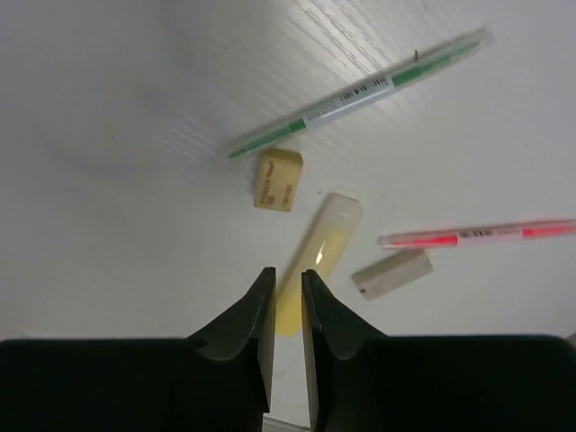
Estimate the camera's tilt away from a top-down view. 35 degrees
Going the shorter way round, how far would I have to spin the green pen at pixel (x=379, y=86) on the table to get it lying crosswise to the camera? 24 degrees
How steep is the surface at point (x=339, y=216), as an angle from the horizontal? 4 degrees
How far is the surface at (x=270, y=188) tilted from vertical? 87 degrees
